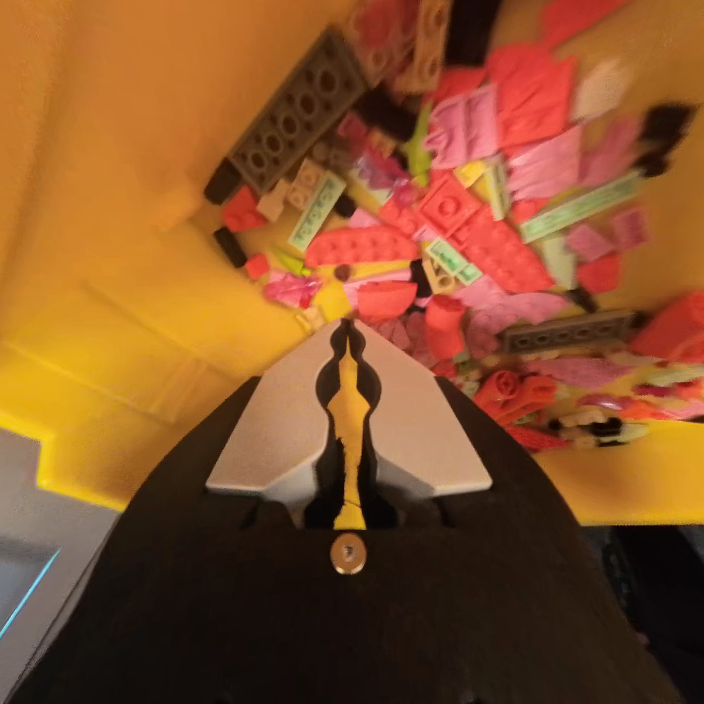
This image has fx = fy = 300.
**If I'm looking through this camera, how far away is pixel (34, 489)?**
Roughly 168.9 centimetres from the viewpoint.

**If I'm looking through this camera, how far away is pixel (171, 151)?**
Roughly 8.2 centimetres from the viewpoint.

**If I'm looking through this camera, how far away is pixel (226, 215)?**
Roughly 11.8 centimetres from the viewpoint.

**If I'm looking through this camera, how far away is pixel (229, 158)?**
Roughly 10.2 centimetres from the viewpoint.

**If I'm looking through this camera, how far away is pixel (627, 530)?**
Roughly 45.9 centimetres from the viewpoint.

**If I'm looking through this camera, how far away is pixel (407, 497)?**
Roughly 6.9 centimetres from the viewpoint.

